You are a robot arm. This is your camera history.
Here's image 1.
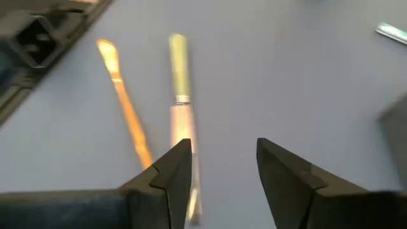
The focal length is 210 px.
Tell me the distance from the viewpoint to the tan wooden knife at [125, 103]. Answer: Roughly 8.9 inches.
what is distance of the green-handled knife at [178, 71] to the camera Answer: That's 9.6 inches.
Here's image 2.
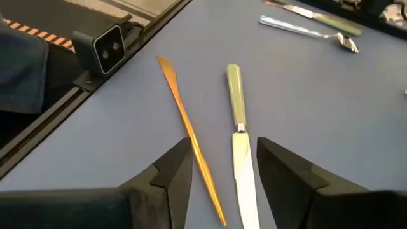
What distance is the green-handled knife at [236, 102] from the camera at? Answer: Estimated at 9.9 inches.
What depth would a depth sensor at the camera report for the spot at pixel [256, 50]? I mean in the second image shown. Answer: That's 13.3 inches.
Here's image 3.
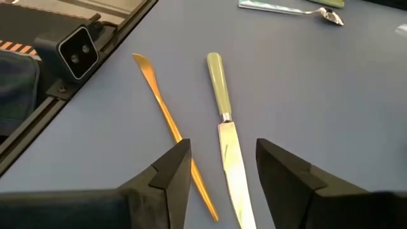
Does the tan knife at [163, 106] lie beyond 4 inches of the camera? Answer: Yes.
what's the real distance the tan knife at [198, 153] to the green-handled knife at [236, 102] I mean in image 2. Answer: The distance is about 3.2 inches.
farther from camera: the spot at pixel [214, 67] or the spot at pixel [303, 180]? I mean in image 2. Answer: The more distant is the spot at pixel [214, 67].
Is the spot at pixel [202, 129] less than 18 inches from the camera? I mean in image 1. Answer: Yes.
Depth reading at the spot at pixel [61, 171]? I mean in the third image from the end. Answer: I'd say 7.5 inches.
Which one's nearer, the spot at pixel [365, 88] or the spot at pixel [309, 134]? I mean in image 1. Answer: I'd say the spot at pixel [309, 134].
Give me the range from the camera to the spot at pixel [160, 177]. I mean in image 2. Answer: I'd estimate 2.6 inches.
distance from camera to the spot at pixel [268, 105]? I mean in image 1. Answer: The spot at pixel [268, 105] sits about 9.2 inches away.
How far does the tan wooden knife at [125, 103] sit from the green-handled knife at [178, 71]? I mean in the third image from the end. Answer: ~2.8 inches
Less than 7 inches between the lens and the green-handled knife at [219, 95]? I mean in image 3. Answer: No.
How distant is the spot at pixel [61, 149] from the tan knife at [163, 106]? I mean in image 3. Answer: About 4.1 inches apart.
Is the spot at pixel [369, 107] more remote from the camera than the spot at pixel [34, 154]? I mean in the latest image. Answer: Yes.
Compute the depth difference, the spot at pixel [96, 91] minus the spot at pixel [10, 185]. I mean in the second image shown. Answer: 2.7 inches, approximately.
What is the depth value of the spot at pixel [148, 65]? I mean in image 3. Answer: I'd say 10.4 inches.
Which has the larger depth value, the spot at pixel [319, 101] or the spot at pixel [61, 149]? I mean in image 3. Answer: The more distant is the spot at pixel [319, 101].
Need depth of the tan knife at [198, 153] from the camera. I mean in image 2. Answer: I'd say 8.2 inches.
